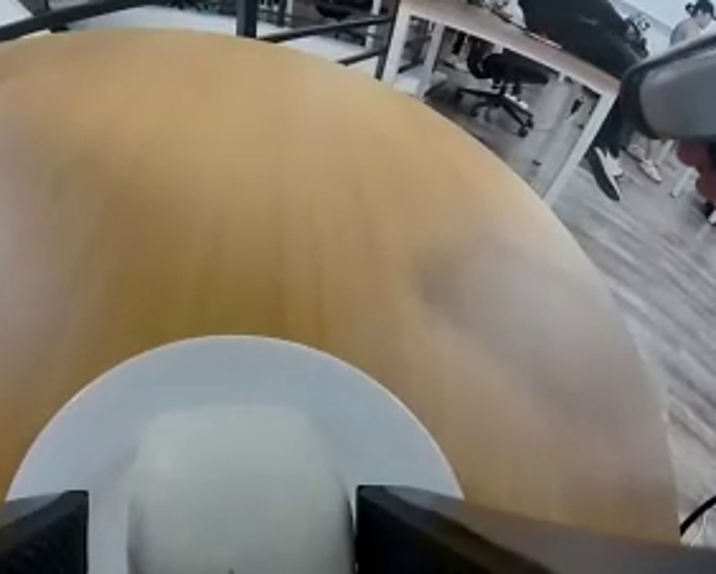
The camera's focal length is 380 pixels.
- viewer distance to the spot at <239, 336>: 0.145 metres
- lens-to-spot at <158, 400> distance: 0.123 metres
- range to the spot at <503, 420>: 0.171 metres
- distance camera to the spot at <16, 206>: 0.164 metres
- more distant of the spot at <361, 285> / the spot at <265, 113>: The spot at <265, 113>
